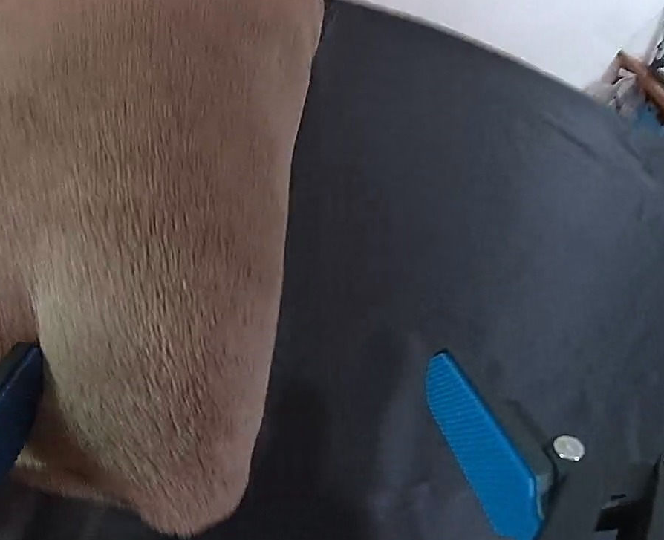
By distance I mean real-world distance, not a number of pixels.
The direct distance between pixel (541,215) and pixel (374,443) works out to 18.9 cm.
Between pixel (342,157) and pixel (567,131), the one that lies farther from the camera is pixel (567,131).
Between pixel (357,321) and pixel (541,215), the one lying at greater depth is pixel (541,215).
